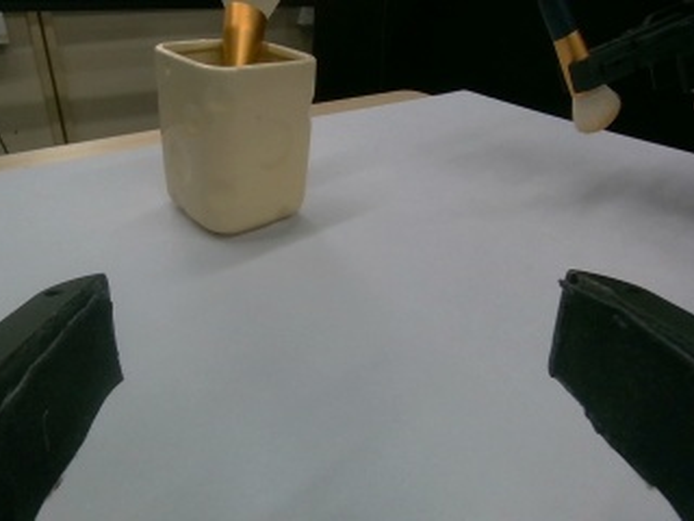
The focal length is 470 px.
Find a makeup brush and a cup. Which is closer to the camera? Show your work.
Makeup brush: at (595, 103), depth ≈ 34.8 cm
Cup: at (233, 109), depth ≈ 26.3 cm
Depths: 26.3 < 34.8
Answer: cup
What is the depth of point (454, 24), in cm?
120.6
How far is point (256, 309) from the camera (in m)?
0.26
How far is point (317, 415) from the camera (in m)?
0.20
